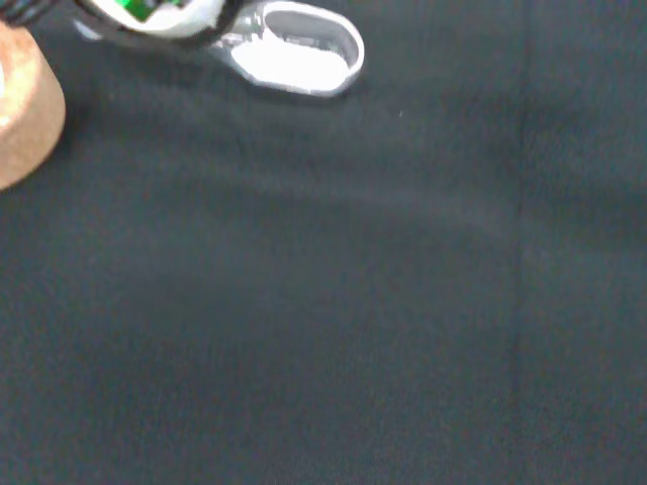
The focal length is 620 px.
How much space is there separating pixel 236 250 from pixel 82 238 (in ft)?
0.199

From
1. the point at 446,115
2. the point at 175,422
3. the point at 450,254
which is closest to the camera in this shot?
the point at 175,422

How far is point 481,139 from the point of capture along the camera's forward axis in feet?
0.904

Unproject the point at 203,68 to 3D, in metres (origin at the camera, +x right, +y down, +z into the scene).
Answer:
(-0.056, -0.080, 0.284)

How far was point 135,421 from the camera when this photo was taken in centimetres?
22.0

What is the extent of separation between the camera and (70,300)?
0.777 feet

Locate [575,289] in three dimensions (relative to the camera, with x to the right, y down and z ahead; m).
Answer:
(0.100, 0.018, 0.249)

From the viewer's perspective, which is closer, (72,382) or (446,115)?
(72,382)

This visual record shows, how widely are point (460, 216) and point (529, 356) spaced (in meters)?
0.063

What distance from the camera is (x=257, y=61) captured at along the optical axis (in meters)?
0.282

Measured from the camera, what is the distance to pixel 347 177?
0.264 m

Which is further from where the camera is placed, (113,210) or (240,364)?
(113,210)

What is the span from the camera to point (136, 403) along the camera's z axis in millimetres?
223

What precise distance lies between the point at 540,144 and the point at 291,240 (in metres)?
0.120

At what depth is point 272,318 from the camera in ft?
0.779

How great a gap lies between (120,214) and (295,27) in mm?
116

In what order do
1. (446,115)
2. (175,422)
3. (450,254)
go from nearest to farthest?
(175,422) < (450,254) < (446,115)

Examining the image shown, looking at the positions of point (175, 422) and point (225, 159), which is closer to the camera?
point (175, 422)

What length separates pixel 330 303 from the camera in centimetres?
24.1

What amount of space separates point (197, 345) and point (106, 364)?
0.033 metres

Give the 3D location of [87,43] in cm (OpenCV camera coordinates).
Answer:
(-10.9, -9.2, 28.5)

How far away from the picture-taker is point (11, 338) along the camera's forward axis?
230 mm

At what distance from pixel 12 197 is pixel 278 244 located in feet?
0.358
